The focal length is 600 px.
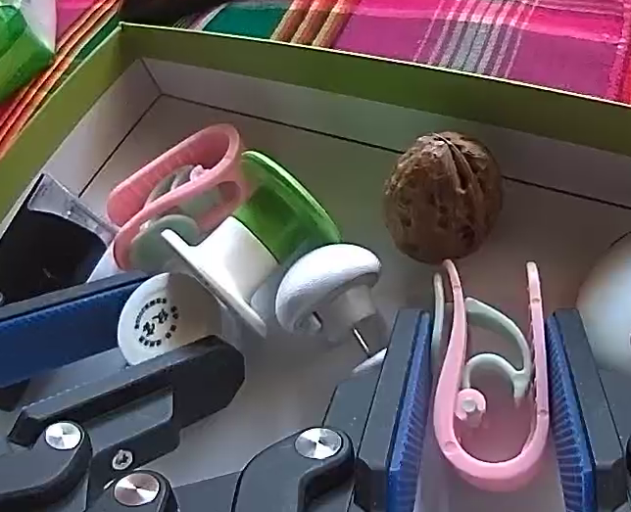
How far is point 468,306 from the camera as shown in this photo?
0.119m

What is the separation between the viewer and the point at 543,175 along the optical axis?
0.139 m

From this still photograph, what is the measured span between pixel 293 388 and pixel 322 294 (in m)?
0.029

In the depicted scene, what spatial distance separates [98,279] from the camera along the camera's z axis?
152 millimetres

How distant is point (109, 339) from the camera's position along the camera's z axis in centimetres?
15.1

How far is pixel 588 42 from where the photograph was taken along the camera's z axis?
167mm

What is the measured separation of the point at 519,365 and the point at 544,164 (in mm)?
51

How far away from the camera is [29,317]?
0.135 metres

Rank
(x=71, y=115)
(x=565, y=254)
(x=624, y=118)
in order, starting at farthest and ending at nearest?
1. (x=71, y=115)
2. (x=565, y=254)
3. (x=624, y=118)

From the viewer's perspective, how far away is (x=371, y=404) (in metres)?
0.096

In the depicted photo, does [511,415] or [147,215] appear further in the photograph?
[147,215]

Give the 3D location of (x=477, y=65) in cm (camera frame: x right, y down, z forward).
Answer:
(4.9, -6.0, 17.6)

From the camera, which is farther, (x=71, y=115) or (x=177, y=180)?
(x=71, y=115)

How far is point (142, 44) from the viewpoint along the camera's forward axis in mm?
197

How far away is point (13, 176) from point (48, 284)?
0.048m

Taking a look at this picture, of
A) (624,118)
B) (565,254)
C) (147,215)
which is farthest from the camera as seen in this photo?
(147,215)

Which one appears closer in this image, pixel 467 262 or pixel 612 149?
pixel 612 149

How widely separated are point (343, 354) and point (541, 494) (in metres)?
0.055

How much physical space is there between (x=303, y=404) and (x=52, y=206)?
0.277 ft

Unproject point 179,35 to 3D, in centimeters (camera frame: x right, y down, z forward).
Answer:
(-4.6, -6.7, 17.9)

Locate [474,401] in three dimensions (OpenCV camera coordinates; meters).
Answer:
(0.029, 0.028, 0.108)

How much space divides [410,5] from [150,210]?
0.117 meters

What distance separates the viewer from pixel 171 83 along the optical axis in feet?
0.681
